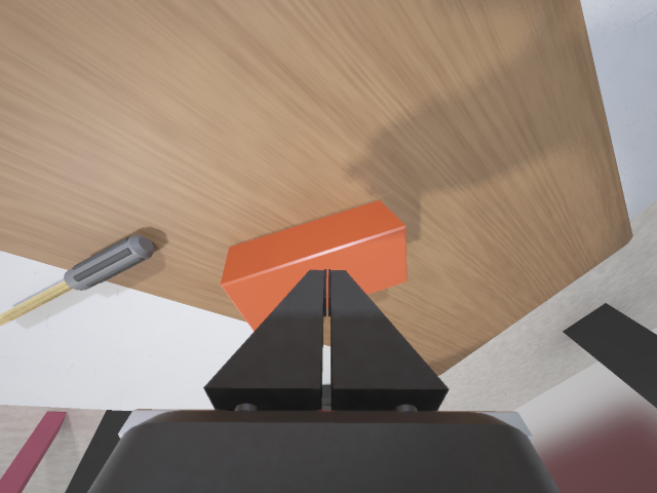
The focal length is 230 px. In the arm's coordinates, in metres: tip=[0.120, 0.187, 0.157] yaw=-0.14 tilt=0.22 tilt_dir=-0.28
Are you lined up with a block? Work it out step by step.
Block: pixel (316, 247)
Going straight down, the gripper lands at: (306, 213)
Error right in the image ≈ 0.002 m
Error up in the image ≈ -0.008 m
Image right, in the arm's axes = (cos(yaw), sin(yaw)) = (cos(-0.14), sin(-0.14)) = (0.990, -0.140)
Image up, in the arm's axes = (-sin(yaw), cos(yaw)) = (0.140, 0.990)
Move = error right · image right + error up · image up = 0.002 · (0.990, -0.140) + (-0.008) · (0.140, 0.990) = (0.001, -0.008) m
New position = tip + move = (0.120, 0.187) + (0.001, -0.008) = (0.121, 0.179) m
Distance to move = √(0.001² + (-0.008)²) = 0.008 m
Lined up (within 0.02 m)? 0.008 < 0.02, so yes
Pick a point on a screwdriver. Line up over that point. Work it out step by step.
Screwdriver: pixel (88, 273)
Going straight down, the gripper lands at: (306, 213)
Error right in the image ≈ -0.140 m
Error up in the image ≈ -0.021 m
Image right, in the arm's axes = (cos(yaw), sin(yaw)) = (cos(-0.14), sin(-0.14)) = (0.990, -0.140)
Image up, in the arm's axes = (-sin(yaw), cos(yaw)) = (0.140, 0.990)
Move = error right · image right + error up · image up = -0.140 · (0.990, -0.140) + (-0.021) · (0.140, 0.990) = (-0.142, -0.001) m
New position = tip + move = (0.120, 0.187) + (-0.142, -0.001) = (-0.022, 0.186) m
Distance to move = √((-0.142)² + (-0.001)²) = 0.142 m
Lined up to begin with (within 0.02 m)? 0.142 ≥ 0.02, so no
